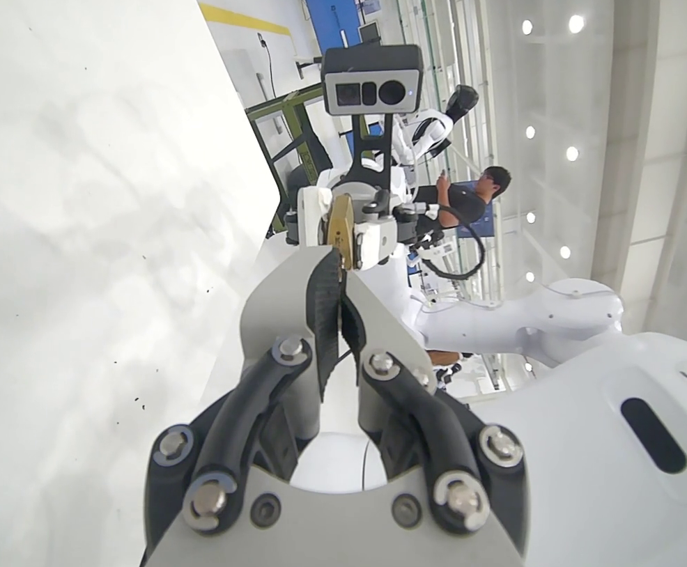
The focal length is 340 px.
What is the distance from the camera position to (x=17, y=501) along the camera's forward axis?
0.168 meters

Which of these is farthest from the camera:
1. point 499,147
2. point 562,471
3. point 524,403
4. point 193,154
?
point 499,147

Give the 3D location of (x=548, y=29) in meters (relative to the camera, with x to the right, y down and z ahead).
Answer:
(2.536, -3.133, 3.821)

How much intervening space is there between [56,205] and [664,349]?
21.60 inches

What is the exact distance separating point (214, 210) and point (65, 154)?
0.204m

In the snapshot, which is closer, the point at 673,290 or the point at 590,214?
the point at 673,290

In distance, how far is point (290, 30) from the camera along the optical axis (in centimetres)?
396.7

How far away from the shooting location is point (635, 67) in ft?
9.979

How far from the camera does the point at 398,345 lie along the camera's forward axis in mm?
98

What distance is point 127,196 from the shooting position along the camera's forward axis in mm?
301

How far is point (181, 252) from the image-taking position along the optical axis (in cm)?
36.0

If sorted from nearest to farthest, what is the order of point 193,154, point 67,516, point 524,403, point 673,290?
point 67,516, point 524,403, point 193,154, point 673,290

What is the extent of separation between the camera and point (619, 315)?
1.453 ft

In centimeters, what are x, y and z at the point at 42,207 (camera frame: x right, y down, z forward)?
(-20.8, -5.3, 22.0)

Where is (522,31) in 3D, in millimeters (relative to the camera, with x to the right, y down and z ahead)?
(2384, -3342, 4145)

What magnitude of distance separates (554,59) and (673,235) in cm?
251.6

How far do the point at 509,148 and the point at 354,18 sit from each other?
10.054 ft

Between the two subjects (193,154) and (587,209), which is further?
(587,209)

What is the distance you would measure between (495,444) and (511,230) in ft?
21.050

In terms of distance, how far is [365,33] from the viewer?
4.190 meters

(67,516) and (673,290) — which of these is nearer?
(67,516)

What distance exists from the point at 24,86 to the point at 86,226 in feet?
0.349

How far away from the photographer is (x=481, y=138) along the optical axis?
5268mm
